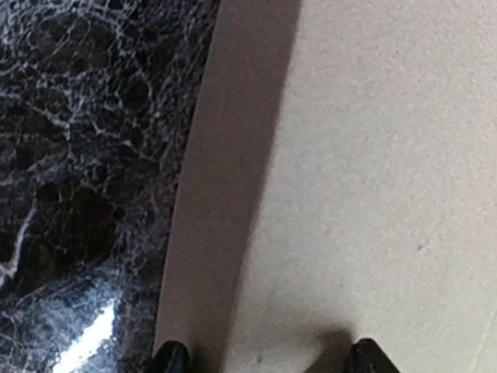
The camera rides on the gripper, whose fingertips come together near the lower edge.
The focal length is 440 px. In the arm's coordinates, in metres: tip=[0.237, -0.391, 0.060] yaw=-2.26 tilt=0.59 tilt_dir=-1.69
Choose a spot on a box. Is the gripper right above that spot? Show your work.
Box: at (387, 137)
Where the gripper would land: (274, 361)
Offset right in the picture ≈ 0.020 m
Offset up in the picture ≈ 0.051 m
Picture right, in the arm's axes = (cos(yaw), sin(yaw)) = (cos(-2.26), sin(-2.26)) = (-0.636, -0.772)
Picture up, in the arm's axes = (-sin(yaw), cos(yaw)) = (0.772, -0.636)
Move = offset right * picture right + offset up * picture up = 0.020 * (-0.636, -0.772) + 0.051 * (0.772, -0.636) = (0.027, -0.048) m
Target = tip + move = (0.237, -0.391) + (0.027, -0.048) = (0.264, -0.439) m
Length of the move = sqrt(0.027^2 + (-0.048)^2) = 0.055 m
Lined up (within 0.02 m)? 0.055 >= 0.02, so no
